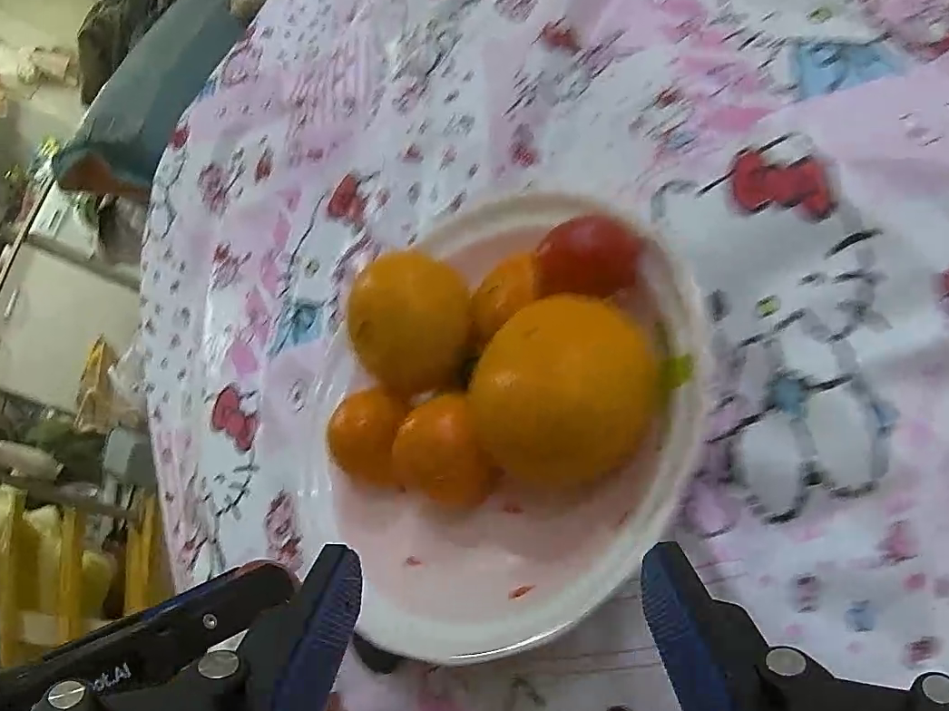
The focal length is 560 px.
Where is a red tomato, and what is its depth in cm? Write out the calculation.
Pixel: (584, 257)
Edges: (535, 254), (638, 257)
Span in the image = √((638 − 535)² + (257 − 254)²) = 103 px
Real span ≈ 3.6 cm
Depth = focal length × real span ÷ span in the image = 560 × 3.6 ÷ 103 = 19.6 cm
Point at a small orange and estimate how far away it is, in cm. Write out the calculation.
Pixel: (438, 457)
Edges: (418, 407), (460, 508)
Span in the image = √((460 − 418)² + (508 − 407)²) = 109 px
Real span ≈ 4.1 cm
Depth = focal length × real span ÷ span in the image = 560 × 4.1 ÷ 109 = 21.1 cm
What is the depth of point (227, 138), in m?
0.435
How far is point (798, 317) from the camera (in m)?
0.158
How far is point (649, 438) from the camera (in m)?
0.177
